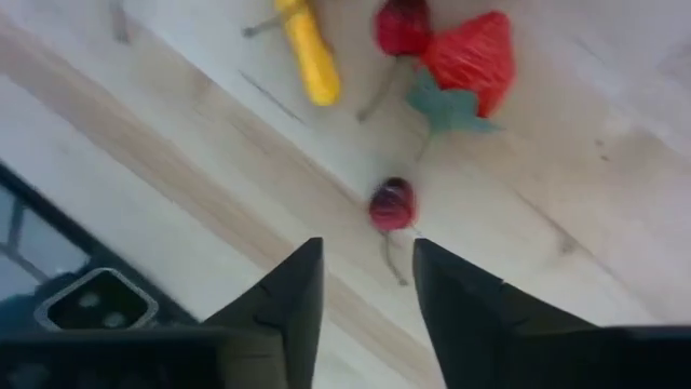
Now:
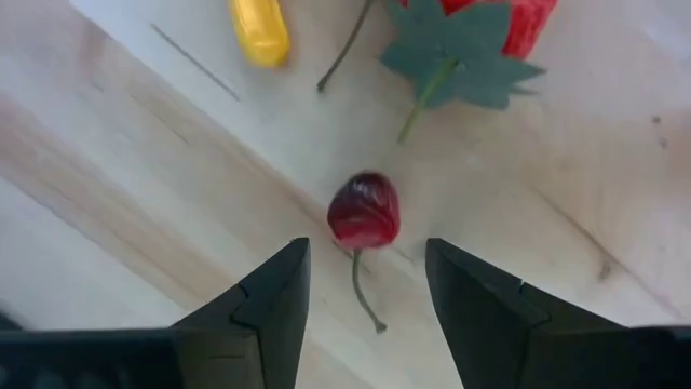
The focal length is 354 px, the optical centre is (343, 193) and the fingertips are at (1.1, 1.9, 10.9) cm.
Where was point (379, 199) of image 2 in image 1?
[402, 198]
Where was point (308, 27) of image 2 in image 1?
[352, 76]
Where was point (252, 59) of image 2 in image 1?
[313, 100]
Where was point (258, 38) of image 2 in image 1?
[318, 88]
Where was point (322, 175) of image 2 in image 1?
[363, 176]
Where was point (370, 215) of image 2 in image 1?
[395, 208]
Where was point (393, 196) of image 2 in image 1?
[413, 193]
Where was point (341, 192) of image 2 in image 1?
[375, 192]
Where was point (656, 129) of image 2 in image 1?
[600, 149]
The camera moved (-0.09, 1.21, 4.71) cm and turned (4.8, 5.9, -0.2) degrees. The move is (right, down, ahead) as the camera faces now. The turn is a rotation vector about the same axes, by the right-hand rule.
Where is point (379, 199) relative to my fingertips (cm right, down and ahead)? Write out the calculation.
Match in image 1: (402, 198)
Lens distortion: small
Corrected for the turn = (402, 198) rotated by (-4.8, -5.9, 0.2) degrees = (365, 228)
Parallax in y = 228 - 199 = 29 px
Pixels from centre = 228 - 193 = 35 px
Depth = (focal length · move down - pixels from centre · move ahead) / parallax = (354 · 1.21 - 35 · 4.71) / 29 = (428.34 - 164.85) / 29 = 263.49 / 29 = 9.1 cm
Right of the camera = (x - centre x) · depth / focal length = (379 - 343) · 9.1 / 354 = 0.9 cm
Down from the camera = (y - centre y) · depth / focal length = (199 - 193) · 9.1 / 354 = 0.2 cm
Offset = (right, down, depth) - fingertips = (0.9, 0.2, 9.1) - (1.1, 1.9, 10.9) = (-0.2, -1.7, -1.8) cm
Between the fingers? no
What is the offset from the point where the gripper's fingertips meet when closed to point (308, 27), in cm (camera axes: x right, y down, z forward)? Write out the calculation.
Match in image 1: (352, 76)
Lens distortion: small
Corrected for the turn = (352, 76) rotated by (-4.8, -5.9, 0.2) degrees = (316, 108)
Parallax in y = 108 - 27 = 81 px
Pixels from centre = 108 - 193 = -85 px
Depth = (focal length · move down - pixels from centre · move ahead) / parallax = (354 · 1.21 - (-85) · 4.71) / 81 = (428.34 - (-400.35)) / 81 = 828.69 / 81 = 10.2 cm
Right of the camera = (x - centre x) · depth / focal length = (308 - 343) · 10.2 / 354 = -1.0 cm
Down from the camera = (y - centre y) · depth / focal length = (27 - 193) · 10.2 / 354 = -4.8 cm
Offset = (right, down, depth) - fingertips = (-1.0, -4.8, 10.2) - (1.1, 1.9, 10.9) = (-2.1, -6.7, -0.7) cm
Between the fingers? no
